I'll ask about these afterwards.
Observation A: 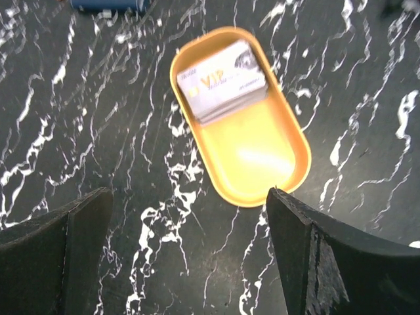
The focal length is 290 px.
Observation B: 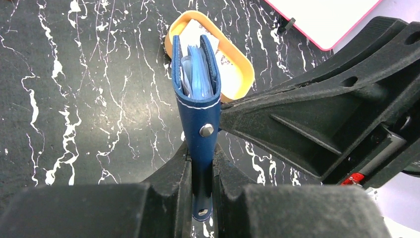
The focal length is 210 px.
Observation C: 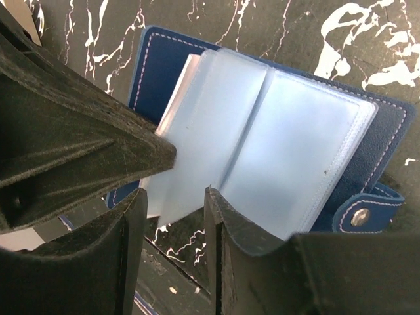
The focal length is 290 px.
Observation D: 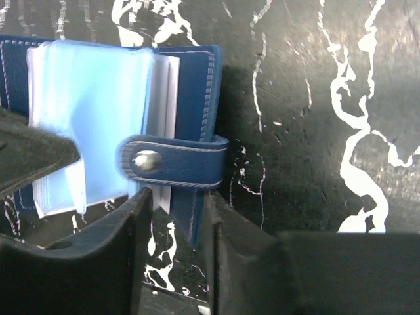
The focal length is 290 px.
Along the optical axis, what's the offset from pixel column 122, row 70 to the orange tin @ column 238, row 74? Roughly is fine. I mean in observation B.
0.10 m
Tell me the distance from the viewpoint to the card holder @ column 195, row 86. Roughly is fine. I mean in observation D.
0.13 m
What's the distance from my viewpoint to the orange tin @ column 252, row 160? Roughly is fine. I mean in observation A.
0.32 m
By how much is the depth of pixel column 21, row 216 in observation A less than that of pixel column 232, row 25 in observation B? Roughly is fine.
0.12 m
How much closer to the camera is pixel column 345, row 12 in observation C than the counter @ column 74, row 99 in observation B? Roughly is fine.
0.18 m
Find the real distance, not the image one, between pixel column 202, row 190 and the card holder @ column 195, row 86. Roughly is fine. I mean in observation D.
0.05 m
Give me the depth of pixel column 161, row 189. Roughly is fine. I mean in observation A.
0.34 m
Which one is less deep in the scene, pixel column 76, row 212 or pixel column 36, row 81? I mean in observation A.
Pixel column 76, row 212
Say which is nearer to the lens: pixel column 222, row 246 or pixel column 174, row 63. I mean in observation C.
Pixel column 222, row 246
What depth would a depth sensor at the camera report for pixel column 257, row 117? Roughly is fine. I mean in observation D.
0.17 m
